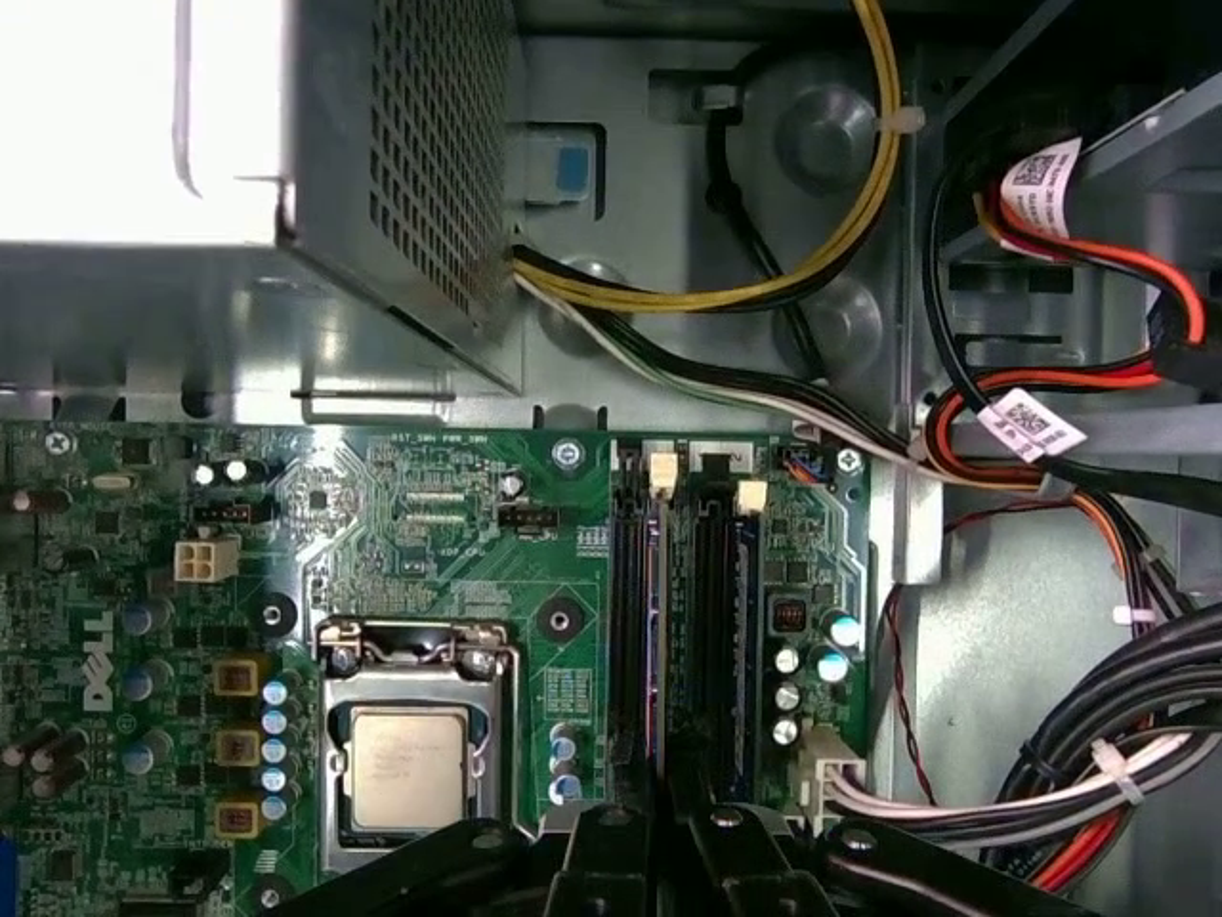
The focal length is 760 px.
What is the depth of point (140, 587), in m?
0.20
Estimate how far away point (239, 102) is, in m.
0.05
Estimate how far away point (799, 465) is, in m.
0.19
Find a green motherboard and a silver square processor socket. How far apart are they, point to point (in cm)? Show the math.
Green motherboard: at (294, 650), depth ≈ 19.6 cm
Silver square processor socket: at (405, 782), depth ≈ 19.2 cm
Offset across the image ≈ 4.4 cm
Depth offset = 19.6 − 19.2 = 0.4 cm
Straight-line distance = √(offset across the image² + depth offset²) = √(4.4² + 0.4²) = 4.4 cm
